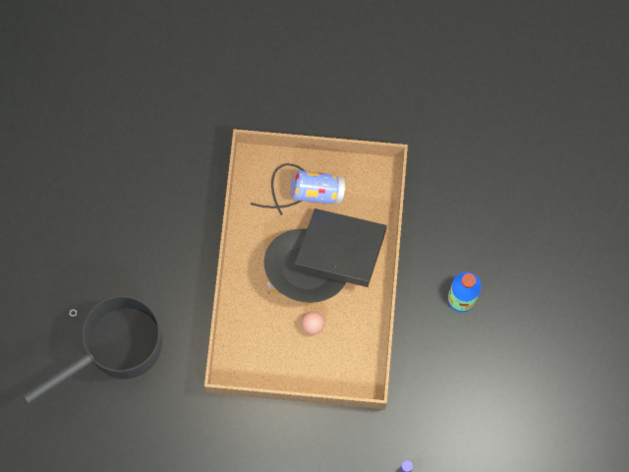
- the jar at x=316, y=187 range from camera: 366 cm.
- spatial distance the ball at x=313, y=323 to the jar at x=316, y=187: 31 cm.
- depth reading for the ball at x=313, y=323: 360 cm.
